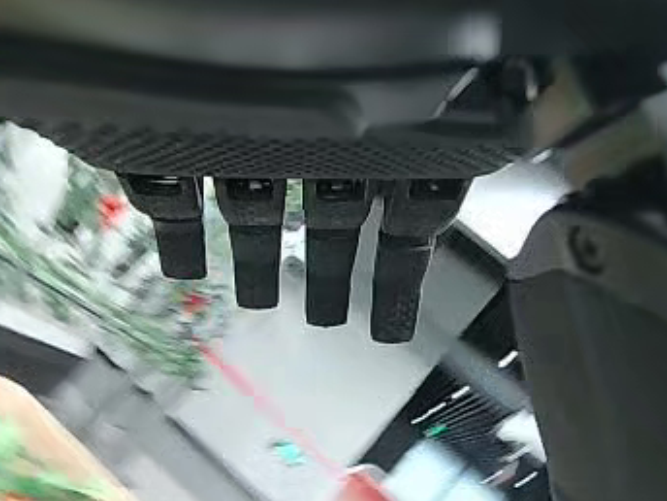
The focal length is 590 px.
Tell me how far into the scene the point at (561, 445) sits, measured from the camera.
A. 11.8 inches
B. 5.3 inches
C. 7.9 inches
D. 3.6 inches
D
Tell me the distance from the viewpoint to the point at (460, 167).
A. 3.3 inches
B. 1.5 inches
A
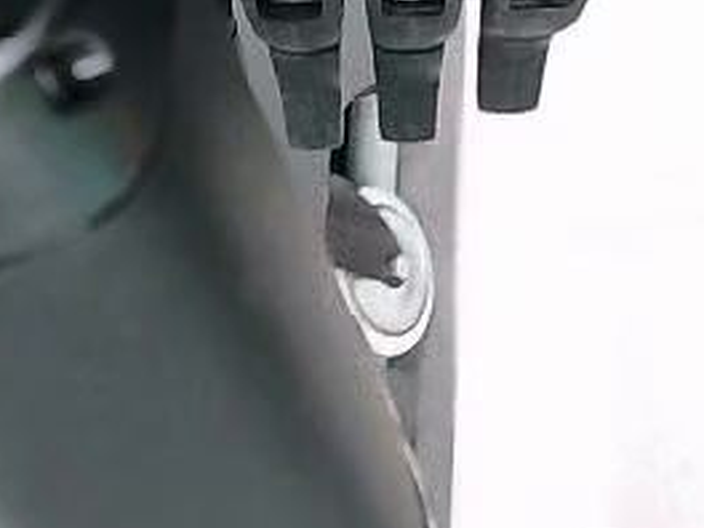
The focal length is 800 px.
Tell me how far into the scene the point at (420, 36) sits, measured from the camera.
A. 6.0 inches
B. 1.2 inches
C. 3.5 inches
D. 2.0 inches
A
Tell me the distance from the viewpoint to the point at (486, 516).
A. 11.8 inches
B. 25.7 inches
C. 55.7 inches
B
